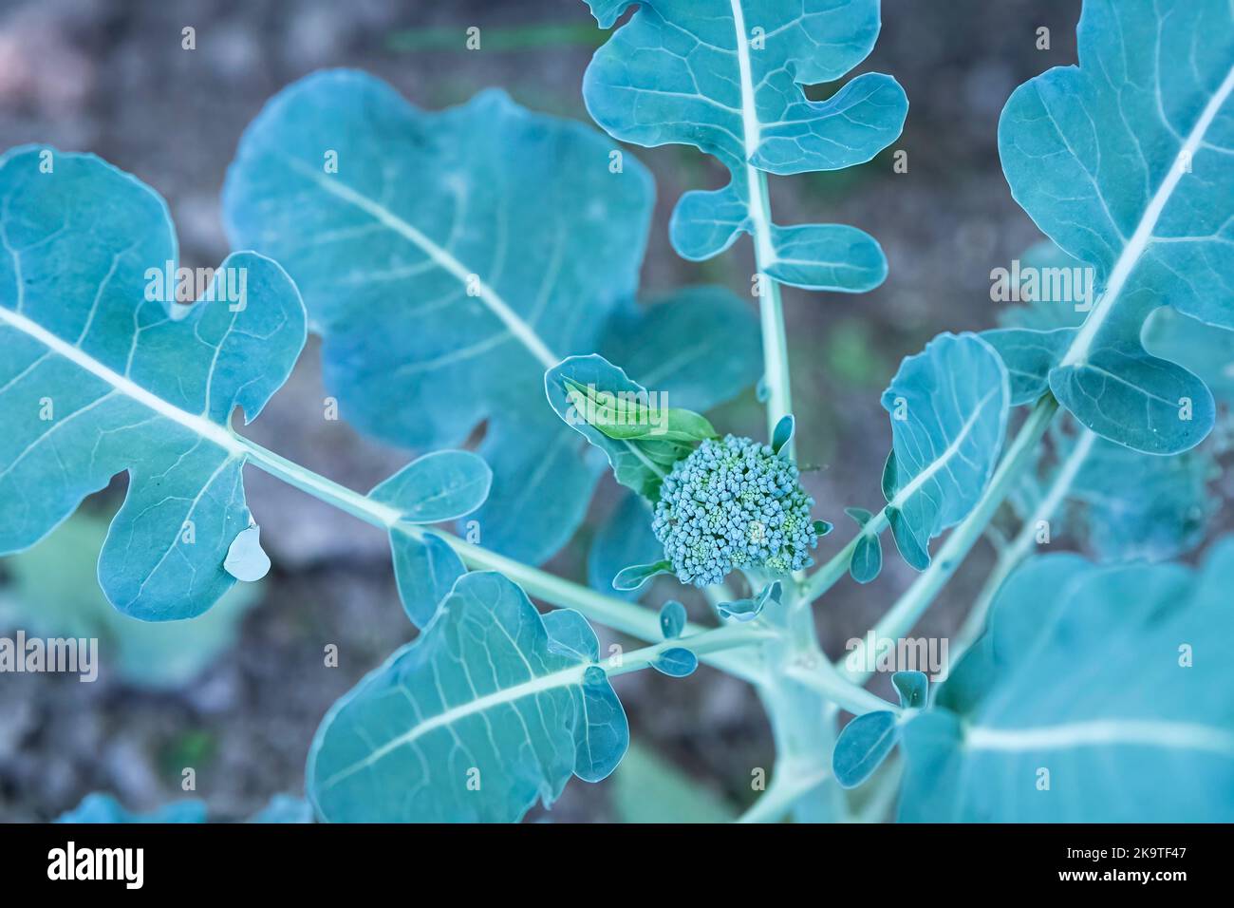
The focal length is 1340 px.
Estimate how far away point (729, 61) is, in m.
0.376
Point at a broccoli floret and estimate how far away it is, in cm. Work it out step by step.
Location: (733, 513)
Edges: (655, 512), (809, 514)
Apparent span = sqrt((809 - 655)^2 + (514 - 512)^2) = 154 px
True span ≈ 4.2 cm
Depth = focal length * true span / apparent span = 1340 * 4.2 / 154 = 36.5 cm
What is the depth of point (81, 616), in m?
0.595
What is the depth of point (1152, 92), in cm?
35.4
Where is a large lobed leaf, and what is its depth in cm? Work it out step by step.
Location: (460, 275)
Edges: (279, 94), (597, 464)
Apparent span = sqrt((597 - 279)^2 + (464 - 94)^2) = 488 px
True span ≈ 16.3 cm
Depth = focal length * true span / apparent span = 1340 * 16.3 / 488 = 44.8 cm
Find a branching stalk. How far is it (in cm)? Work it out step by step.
Location: (494, 561)
Edges: (234, 435), (760, 676)
Apparent span = sqrt((760 - 234)^2 + (676 - 435)^2) = 579 px
True span ≈ 17.0 cm
Depth = focal length * true span / apparent span = 1340 * 17.0 / 579 = 39.3 cm
